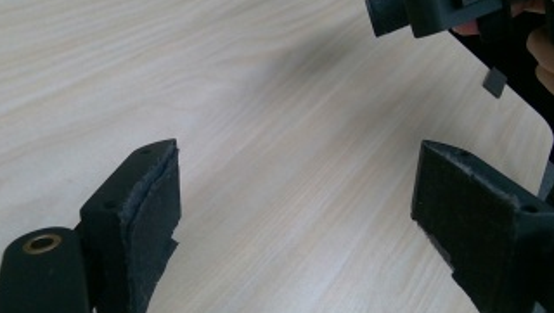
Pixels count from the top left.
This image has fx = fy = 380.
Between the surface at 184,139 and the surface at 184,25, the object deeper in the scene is the surface at 184,25.
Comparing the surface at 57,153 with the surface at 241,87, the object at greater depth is the surface at 241,87.
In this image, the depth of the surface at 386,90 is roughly 12.7 in.
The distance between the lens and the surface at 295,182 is 9.5 in.
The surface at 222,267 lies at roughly 7.8 in from the camera.
